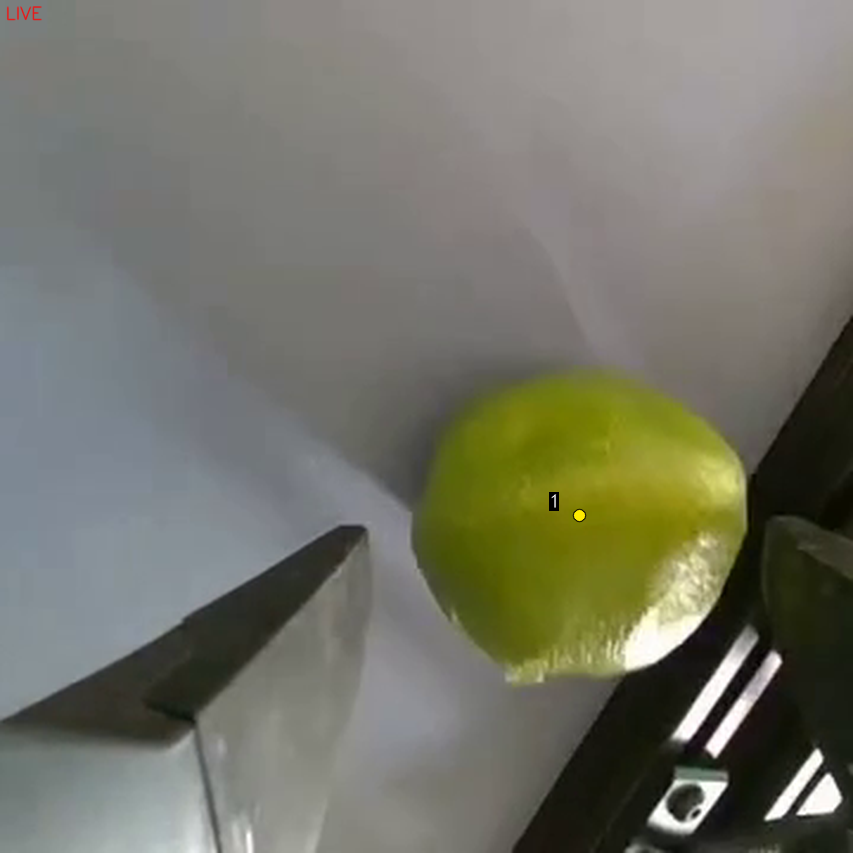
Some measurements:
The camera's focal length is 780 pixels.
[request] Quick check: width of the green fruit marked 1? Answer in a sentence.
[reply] Edge to edge, the green fruit marked 1 spans 4.9 centimetres.
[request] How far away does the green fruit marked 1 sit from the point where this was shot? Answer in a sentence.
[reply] Measured from the camera, the green fruit marked 1 is 11.1 centimetres away.
